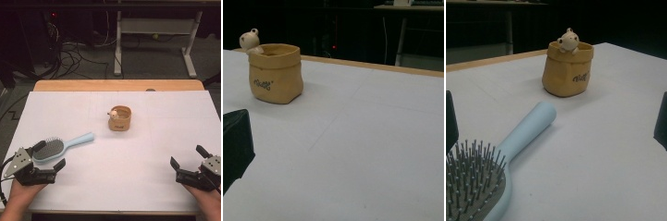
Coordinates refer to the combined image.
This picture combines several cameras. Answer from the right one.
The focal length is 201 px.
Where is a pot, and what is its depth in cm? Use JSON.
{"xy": [567, 68], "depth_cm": 31.0}
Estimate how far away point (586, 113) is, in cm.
29.7
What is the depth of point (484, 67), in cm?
43.3
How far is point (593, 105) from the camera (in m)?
0.321
